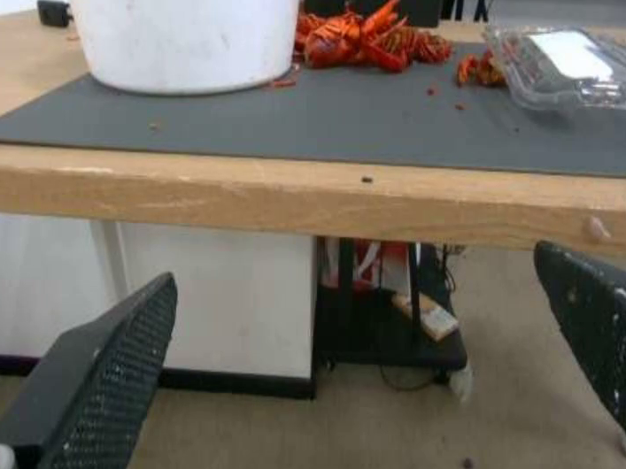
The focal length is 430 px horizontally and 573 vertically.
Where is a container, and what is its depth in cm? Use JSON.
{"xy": [185, 10], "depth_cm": 31.4}
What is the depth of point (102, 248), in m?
1.04
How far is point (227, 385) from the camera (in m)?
1.18
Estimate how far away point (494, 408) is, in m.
1.17
